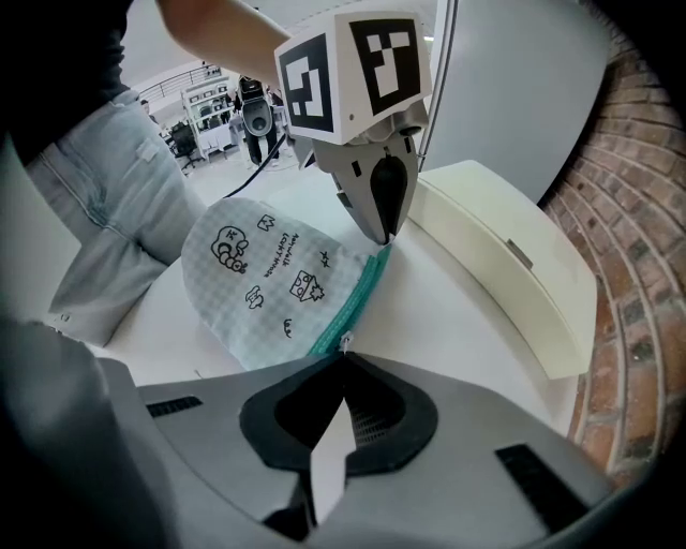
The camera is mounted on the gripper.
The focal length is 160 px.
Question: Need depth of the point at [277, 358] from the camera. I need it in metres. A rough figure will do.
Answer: 0.12 m

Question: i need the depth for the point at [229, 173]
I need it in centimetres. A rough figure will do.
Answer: 220 cm

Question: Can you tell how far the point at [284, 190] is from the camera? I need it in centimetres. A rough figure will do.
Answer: 27 cm

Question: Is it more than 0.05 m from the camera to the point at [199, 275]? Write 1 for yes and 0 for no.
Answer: 1

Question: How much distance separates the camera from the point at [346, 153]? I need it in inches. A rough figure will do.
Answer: 4 in

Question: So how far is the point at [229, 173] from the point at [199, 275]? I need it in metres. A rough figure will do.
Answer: 3.29 m

